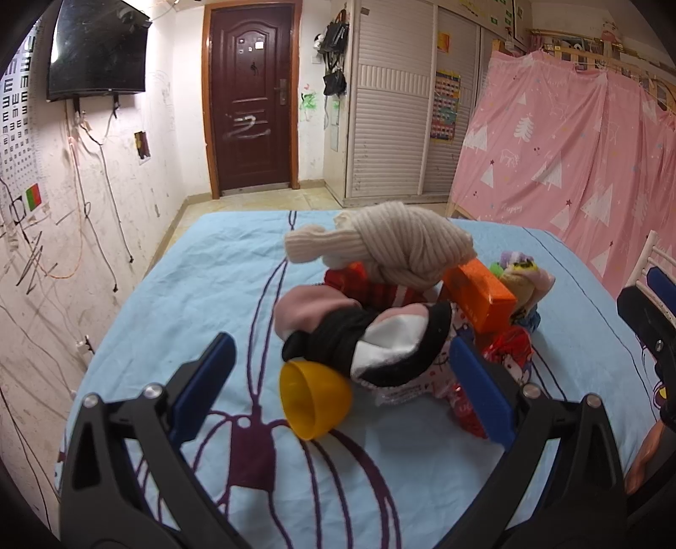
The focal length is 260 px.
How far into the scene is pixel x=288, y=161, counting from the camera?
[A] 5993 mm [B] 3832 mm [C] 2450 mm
[C] 2450 mm
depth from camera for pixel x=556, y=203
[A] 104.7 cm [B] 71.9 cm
[A] 104.7 cm
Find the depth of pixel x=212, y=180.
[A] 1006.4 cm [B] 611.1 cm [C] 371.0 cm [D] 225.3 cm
[D] 225.3 cm
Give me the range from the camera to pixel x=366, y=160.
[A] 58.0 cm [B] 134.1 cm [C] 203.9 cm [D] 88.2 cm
[C] 203.9 cm
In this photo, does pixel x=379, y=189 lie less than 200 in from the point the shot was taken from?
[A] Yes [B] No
[A] Yes
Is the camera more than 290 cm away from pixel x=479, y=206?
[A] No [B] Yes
[A] No
